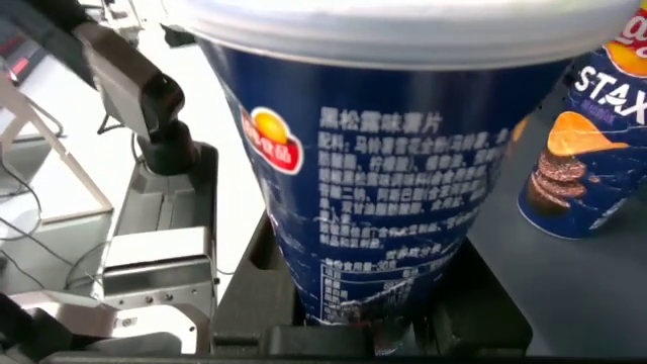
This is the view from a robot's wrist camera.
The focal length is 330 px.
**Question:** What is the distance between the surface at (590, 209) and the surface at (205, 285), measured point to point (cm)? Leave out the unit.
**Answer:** 42.7

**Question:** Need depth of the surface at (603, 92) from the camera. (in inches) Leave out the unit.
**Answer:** 8.1

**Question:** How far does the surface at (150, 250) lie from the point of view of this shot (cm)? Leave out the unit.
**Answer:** 45.0

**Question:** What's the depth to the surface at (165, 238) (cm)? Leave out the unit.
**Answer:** 46.4

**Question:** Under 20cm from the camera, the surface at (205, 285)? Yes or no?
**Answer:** No

